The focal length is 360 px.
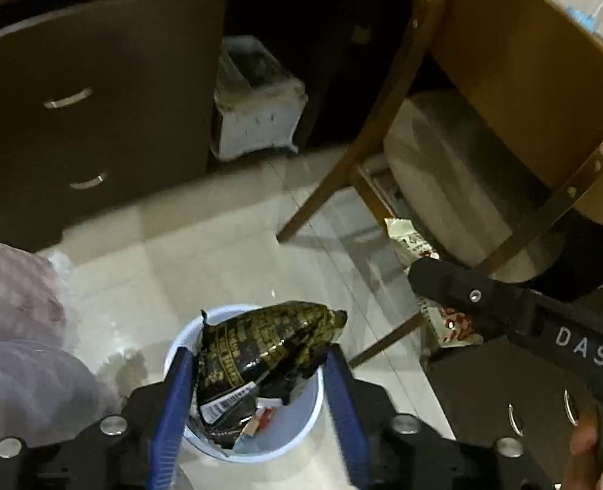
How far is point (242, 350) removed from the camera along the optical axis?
0.11 m

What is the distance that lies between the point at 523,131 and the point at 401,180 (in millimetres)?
271

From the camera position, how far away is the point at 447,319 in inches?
6.58

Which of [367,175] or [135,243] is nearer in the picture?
[367,175]

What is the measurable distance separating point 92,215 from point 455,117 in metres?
0.88

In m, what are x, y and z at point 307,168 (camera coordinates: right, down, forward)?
(0.021, -0.233, 1.092)

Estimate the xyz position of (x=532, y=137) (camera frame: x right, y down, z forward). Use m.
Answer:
(0.271, -0.126, 0.346)

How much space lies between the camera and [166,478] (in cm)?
6.4

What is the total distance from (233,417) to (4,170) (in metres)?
0.70

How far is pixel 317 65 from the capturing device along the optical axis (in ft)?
2.74

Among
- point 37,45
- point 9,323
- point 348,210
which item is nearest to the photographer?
point 9,323

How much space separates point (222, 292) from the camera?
0.83 metres

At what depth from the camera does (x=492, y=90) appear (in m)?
0.36

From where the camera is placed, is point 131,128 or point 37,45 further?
point 131,128

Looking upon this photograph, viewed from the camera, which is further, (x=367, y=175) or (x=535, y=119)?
(x=367, y=175)

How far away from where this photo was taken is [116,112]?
0.57 metres

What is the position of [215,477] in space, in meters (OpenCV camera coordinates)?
(-0.165, 0.481, 0.623)

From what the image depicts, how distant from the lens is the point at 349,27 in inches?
28.21

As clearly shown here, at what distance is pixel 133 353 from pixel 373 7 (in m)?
0.95

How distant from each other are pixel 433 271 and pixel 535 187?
28.00 inches

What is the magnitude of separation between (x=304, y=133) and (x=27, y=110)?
70.9cm

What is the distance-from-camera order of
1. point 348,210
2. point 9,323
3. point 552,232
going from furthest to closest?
1. point 348,210
2. point 552,232
3. point 9,323

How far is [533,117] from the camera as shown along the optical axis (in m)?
0.33
